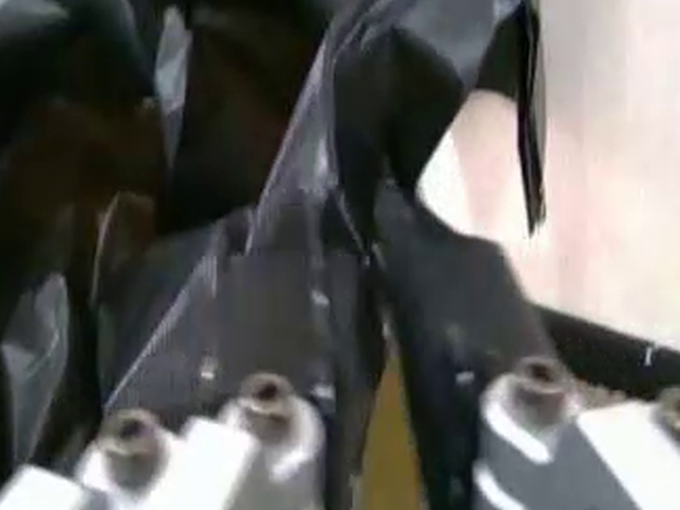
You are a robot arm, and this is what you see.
Question: I want to know how far the spot at (521, 383) is from the camera. Answer in a sentence.
Answer: It's 3.4 in away.

Question: Is the spot at (118, 28) nearer the camera than the spot at (508, 217), or is it the reverse? Tell me briefly.
Answer: Looks like the spot at (118, 28).

Question: Estimate the distance from the camera to the spot at (538, 466). Answer in a sentence.
Answer: It's roughly 3.2 in from the lens.

Question: How far apart, point to point, are the spot at (508, 217) and the spot at (454, 307)? Tell me briefly.
Answer: Best guess: 19.9 in.

Question: Report the depth value at the spot at (454, 307). Answer in a sentence.
Answer: The depth is 4.0 in.

Question: Using depth, how far is the spot at (626, 215) from the spot at (521, 383)? Tell me briefly.
Answer: Best guess: 19.3 in.

Question: How far away does the spot at (590, 219) sit from the point where this was shot? Answer in a sentence.
Answer: It's roughly 21.9 in from the lens.

